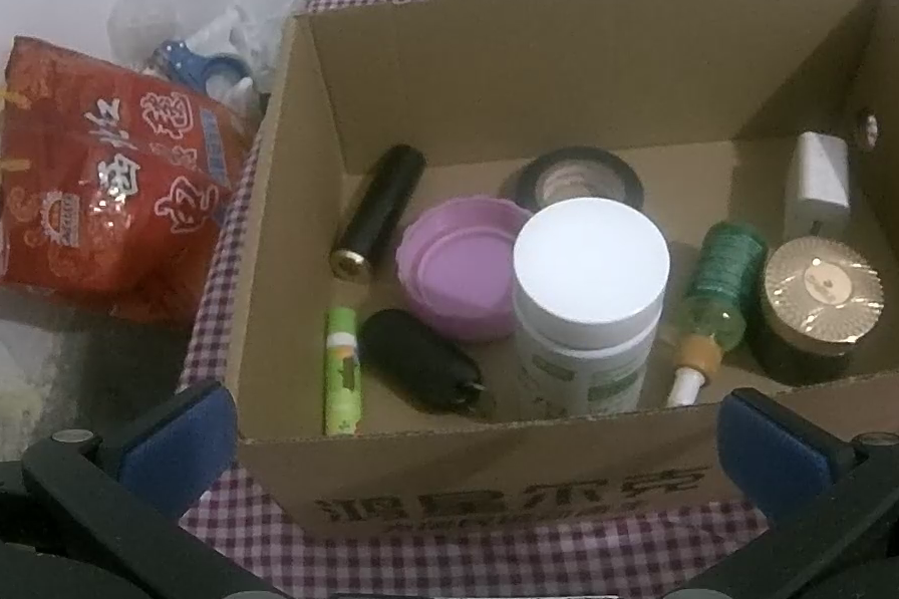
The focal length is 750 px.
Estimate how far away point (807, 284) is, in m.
0.295
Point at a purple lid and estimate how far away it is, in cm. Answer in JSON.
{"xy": [455, 258], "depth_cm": 35.3}
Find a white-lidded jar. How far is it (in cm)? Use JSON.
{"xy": [588, 258], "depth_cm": 23.4}
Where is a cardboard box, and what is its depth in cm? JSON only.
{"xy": [700, 77], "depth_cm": 37.4}
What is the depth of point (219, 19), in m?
1.087
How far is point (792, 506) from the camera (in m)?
0.102
